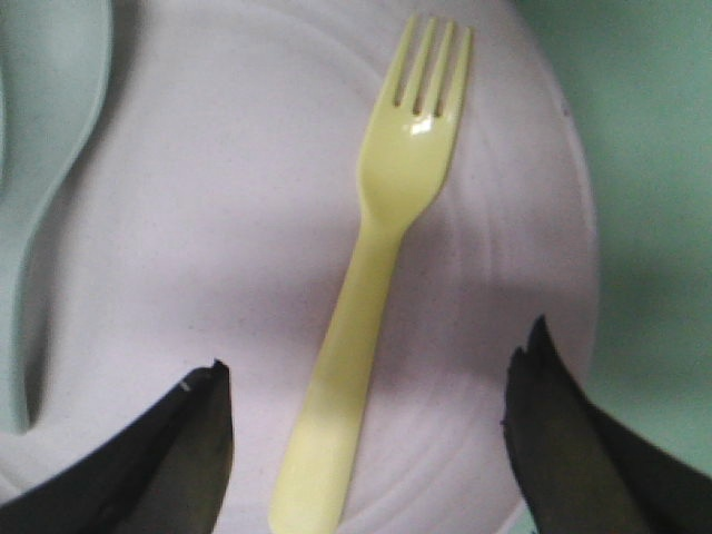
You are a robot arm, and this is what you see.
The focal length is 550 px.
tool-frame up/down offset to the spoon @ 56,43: Up: 72 millimeters.
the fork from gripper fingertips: 80 millimeters.
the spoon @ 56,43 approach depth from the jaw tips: 61 millimeters.
